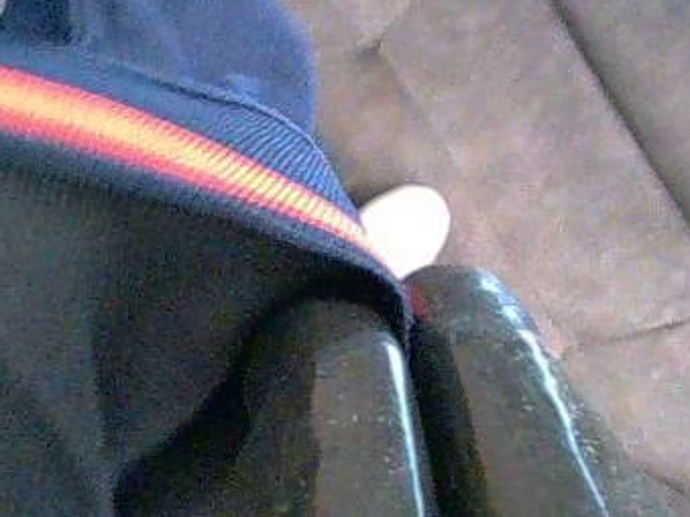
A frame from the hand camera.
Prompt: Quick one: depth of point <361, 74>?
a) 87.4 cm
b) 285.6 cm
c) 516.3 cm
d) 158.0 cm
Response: a

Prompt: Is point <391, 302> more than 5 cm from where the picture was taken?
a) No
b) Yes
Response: b

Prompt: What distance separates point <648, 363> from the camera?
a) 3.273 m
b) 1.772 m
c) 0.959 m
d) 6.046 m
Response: c

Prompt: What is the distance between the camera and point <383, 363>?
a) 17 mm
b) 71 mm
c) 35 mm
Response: b

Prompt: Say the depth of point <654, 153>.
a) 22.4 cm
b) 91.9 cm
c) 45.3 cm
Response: b

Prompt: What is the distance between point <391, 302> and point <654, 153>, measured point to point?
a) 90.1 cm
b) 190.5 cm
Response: a

